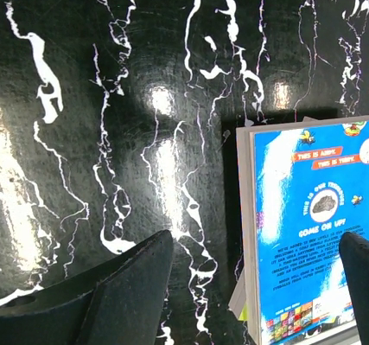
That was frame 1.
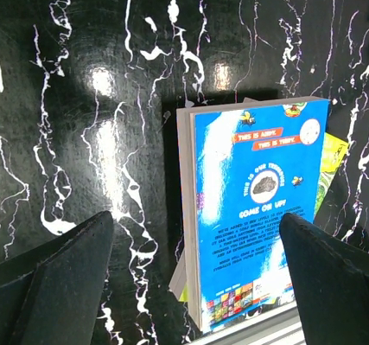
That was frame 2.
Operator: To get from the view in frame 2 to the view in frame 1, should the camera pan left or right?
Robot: left
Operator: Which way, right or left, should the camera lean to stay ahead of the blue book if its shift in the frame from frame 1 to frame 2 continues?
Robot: left
